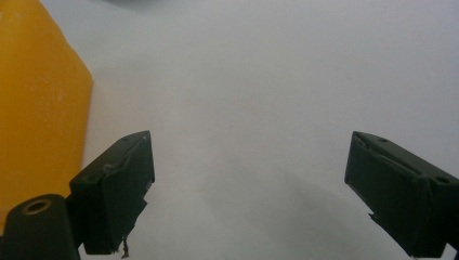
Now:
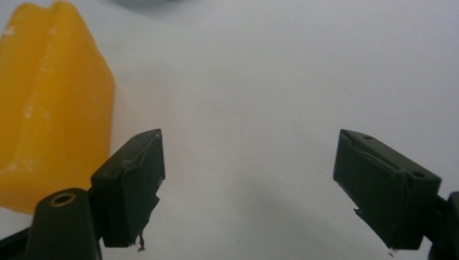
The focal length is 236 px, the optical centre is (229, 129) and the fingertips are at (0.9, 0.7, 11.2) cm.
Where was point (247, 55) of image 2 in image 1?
[240, 46]
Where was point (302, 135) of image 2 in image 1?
[303, 132]
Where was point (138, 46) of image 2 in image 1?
[119, 40]
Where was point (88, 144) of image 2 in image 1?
[47, 147]
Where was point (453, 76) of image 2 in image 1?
out of view
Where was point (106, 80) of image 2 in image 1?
[79, 77]
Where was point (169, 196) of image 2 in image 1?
[157, 200]
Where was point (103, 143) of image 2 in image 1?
[73, 147]
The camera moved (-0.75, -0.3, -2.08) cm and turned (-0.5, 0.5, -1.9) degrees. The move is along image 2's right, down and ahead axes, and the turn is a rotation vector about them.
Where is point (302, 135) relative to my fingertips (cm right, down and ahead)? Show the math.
In image 1: (303, 132)
Lens distortion: small
Corrected for the turn = (303, 132) rotated by (0.5, -0.5, 1.9) degrees = (301, 132)
Parallax in y = 132 - 135 = -3 px, too small to triangulate
Depth ≈ 17.0 cm
Right of the camera = (x - centre x) × depth / focal length = (302 - 229) × 17.0 / 236 = 5.3 cm
Down from the camera = (y - centre y) × depth / focal length = (135 - 129) × 17.0 / 236 = 0.4 cm
Offset = (right, down, depth) - fingertips = (5.3, 0.4, 17.0) - (0.9, 0.7, 11.2) = (4.4, -0.3, 5.8) cm
Between the fingers? no
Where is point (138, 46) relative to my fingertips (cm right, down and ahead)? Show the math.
In image 1: (119, 40)
Lens distortion: small
Corrected for the turn = (119, 40) rotated by (0.5, -0.5, 1.9) degrees = (119, 34)
Parallax in x = 119 - 138 = -19 px
Pixels from centre = 119 - 229 = -110 px
Depth = (focal length × move right - pixels from centre × move ahead) / parallax = (236 × (-0.75) - (-110) × (-2.08)) / (-19) = (-177 - 228.8) / (-19) = -405.8 / (-19) = 21.4 cm
Right of the camera = (x - centre x) × depth / focal length = (138 - 229) × 21.4 / 236 = -8.3 cm
Down from the camera = (y - centre y) × depth / focal length = (46 - 129) × 21.4 / 236 = -7.5 cm
Offset = (right, down, depth) - fingertips = (-8.3, -7.5, 21.4) - (0.9, 0.7, 11.2) = (-9.2, -8.2, 10.2) cm
Between the fingers? no
